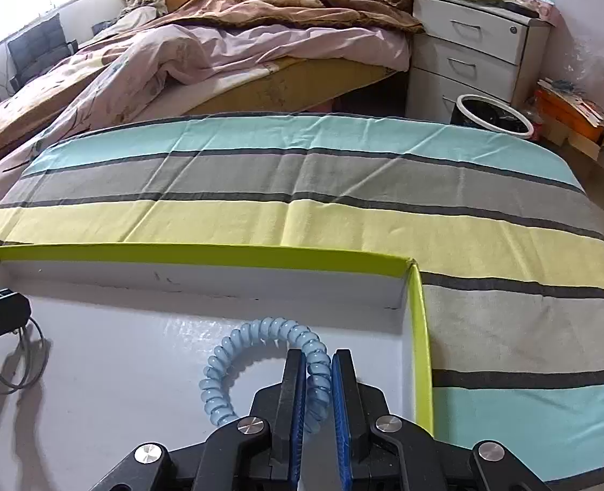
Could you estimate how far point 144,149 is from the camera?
265 millimetres

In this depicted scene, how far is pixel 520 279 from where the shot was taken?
0.148m

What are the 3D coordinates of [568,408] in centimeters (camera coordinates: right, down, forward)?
(12.0, 7.0, 9.9)

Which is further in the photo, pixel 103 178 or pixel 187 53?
pixel 187 53

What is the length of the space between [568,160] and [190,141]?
50.67 inches

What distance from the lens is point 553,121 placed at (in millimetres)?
874

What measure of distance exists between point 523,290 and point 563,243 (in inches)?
2.29

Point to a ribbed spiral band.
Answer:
(264,346)

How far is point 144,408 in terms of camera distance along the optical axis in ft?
0.393

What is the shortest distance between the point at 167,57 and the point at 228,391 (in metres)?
0.707

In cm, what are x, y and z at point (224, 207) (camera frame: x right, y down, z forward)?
(-4.8, -2.4, 20.2)

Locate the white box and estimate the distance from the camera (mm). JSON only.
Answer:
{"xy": [210, 254], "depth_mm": 140}

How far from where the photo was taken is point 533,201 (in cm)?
18.7

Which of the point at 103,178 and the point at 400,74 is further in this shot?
the point at 400,74

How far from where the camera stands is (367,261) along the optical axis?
12.8 centimetres

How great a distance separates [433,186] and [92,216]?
9.59 inches

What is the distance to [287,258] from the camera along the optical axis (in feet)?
0.442

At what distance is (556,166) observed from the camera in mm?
214

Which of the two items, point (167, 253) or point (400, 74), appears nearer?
point (167, 253)
